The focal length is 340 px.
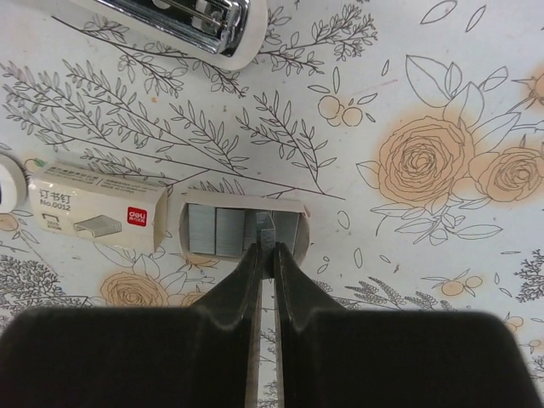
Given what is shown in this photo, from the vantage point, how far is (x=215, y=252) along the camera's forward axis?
0.160 metres

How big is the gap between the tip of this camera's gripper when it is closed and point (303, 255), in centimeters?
2.3

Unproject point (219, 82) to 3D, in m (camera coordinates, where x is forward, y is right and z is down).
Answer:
(0.133, -0.021, -0.050)

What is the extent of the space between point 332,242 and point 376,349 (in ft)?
0.454

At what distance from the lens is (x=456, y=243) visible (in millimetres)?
164

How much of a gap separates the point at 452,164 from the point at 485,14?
0.057 meters

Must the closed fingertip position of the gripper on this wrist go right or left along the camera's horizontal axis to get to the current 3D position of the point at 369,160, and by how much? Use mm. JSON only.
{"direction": "right", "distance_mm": 44}

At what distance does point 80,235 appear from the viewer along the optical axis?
0.154m

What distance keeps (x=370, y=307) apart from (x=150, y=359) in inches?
6.93

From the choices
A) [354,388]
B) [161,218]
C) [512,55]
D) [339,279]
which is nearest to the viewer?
[354,388]

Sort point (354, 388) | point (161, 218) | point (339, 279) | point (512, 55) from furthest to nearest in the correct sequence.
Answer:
1. point (339, 279)
2. point (161, 218)
3. point (512, 55)
4. point (354, 388)

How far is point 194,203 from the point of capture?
0.148 meters

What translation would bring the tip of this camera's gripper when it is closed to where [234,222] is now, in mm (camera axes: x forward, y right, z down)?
(1, -16, -13)

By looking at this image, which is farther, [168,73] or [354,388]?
[168,73]

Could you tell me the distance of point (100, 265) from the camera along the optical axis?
18.5 centimetres

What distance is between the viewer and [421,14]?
118 mm

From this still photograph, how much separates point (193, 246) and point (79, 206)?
0.052 meters

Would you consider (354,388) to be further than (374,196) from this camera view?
No

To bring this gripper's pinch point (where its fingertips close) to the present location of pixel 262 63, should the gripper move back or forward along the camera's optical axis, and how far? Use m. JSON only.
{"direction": "back", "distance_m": 0.020}

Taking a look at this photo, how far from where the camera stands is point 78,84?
0.137 metres

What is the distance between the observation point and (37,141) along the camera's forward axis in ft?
0.494

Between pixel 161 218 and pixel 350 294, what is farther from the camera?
pixel 350 294

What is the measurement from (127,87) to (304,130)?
0.076 m

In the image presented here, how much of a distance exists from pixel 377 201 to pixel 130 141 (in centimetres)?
11.5

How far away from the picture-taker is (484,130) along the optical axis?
0.447 feet

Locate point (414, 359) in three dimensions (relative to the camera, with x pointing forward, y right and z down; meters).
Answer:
(0.030, 0.013, 0.014)

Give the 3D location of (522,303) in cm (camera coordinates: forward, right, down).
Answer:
(18.0, 13.7, 5.3)
